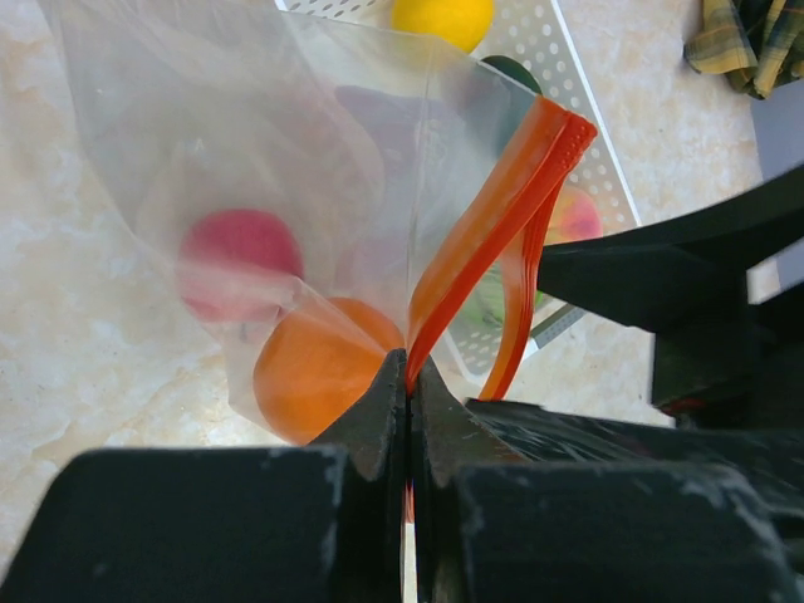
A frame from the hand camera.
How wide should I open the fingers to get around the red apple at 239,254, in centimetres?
The estimated width of the red apple at 239,254 is 8.6 cm.
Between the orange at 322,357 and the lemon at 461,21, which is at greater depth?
Of the two, the orange at 322,357 and the lemon at 461,21, the farther is the lemon.
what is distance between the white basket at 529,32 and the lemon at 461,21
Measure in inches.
The white basket at 529,32 and the lemon at 461,21 are 2.8 in apart.
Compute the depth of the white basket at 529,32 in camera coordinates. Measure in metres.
The depth of the white basket at 529,32 is 0.398 m.
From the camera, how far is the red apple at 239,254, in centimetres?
Seen from the camera, the red apple at 239,254 lies at a depth of 35.6 cm.
